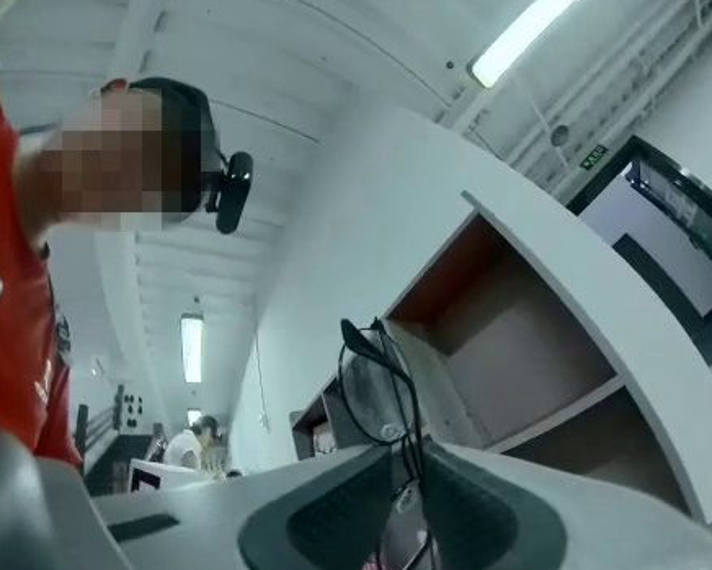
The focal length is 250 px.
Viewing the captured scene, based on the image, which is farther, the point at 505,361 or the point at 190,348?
the point at 190,348

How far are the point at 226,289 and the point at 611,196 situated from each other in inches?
183.72

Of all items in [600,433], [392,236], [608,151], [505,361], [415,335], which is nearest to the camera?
[600,433]

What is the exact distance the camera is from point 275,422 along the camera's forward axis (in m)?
1.408

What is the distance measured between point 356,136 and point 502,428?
49.99 inches

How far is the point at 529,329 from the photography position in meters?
0.326

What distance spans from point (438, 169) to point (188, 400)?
161.82 inches

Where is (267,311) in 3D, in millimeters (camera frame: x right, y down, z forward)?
(-698, 191, 1919)

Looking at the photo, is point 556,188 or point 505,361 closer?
point 505,361

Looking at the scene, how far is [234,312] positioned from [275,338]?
1.304 m

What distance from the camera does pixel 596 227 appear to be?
88.84 inches

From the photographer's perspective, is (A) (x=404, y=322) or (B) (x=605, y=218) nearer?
(A) (x=404, y=322)

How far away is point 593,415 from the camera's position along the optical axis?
21.0 cm

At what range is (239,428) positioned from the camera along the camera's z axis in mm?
2506

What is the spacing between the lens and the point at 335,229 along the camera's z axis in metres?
1.057

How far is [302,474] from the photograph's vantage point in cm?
7.0

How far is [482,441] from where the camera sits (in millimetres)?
319

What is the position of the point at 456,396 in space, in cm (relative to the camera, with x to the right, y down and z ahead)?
(17.3, 19.4, 37.7)

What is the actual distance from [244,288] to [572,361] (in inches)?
104.14

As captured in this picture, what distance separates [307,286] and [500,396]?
1.011 metres

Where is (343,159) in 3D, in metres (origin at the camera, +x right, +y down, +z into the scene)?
(-0.074, -0.618, 1.188)

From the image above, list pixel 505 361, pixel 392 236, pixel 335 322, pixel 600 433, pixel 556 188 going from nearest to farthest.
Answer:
1. pixel 600 433
2. pixel 505 361
3. pixel 392 236
4. pixel 335 322
5. pixel 556 188

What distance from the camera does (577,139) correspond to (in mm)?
1872
